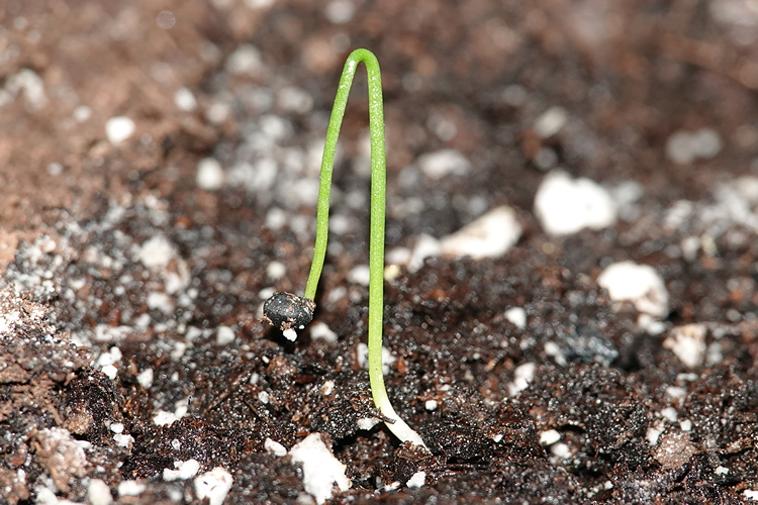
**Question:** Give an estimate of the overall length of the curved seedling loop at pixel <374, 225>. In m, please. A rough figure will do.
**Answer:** 0.02 m

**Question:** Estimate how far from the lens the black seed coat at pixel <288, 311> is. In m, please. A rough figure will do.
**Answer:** 0.05 m

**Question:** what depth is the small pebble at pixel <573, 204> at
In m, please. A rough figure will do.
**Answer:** 0.06 m

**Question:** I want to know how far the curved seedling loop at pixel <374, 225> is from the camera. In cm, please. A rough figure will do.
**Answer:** 5 cm

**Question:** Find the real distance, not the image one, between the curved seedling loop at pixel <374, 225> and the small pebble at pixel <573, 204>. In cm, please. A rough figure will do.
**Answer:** 2 cm

